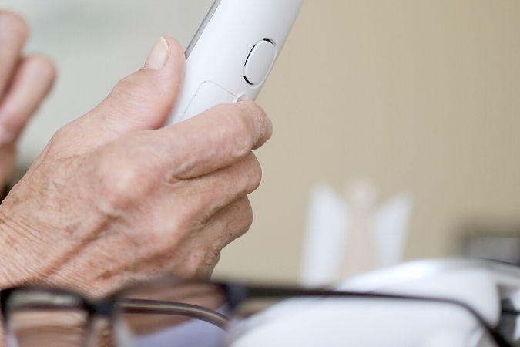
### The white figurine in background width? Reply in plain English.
Best guess: 8.2 cm.

